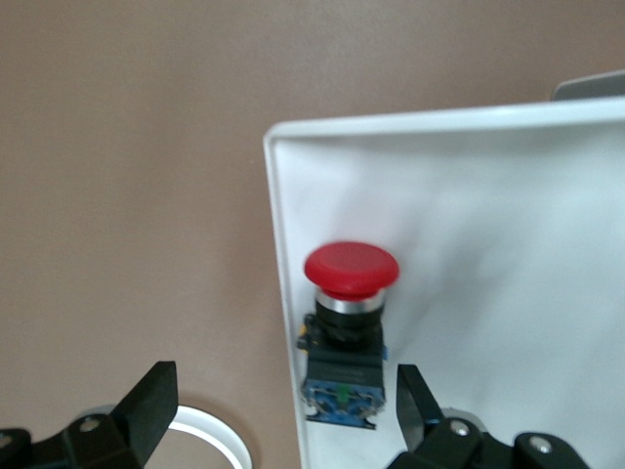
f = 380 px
**Range to the button @ 351,322 in cm? Just the number.**
15.5

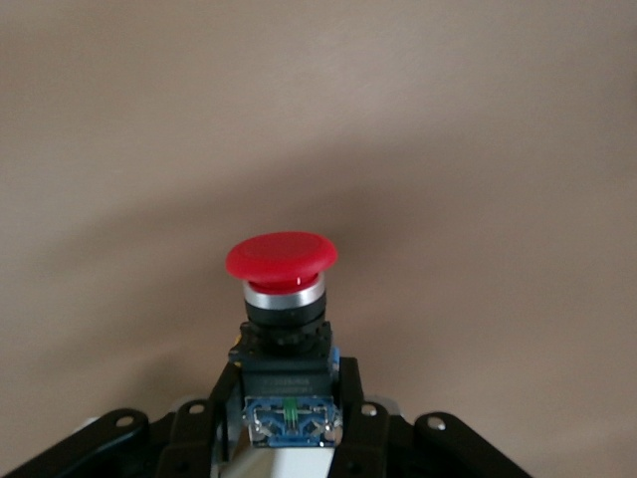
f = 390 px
**Range to the surface at 477,266 in cm? Just the number.**
40.5

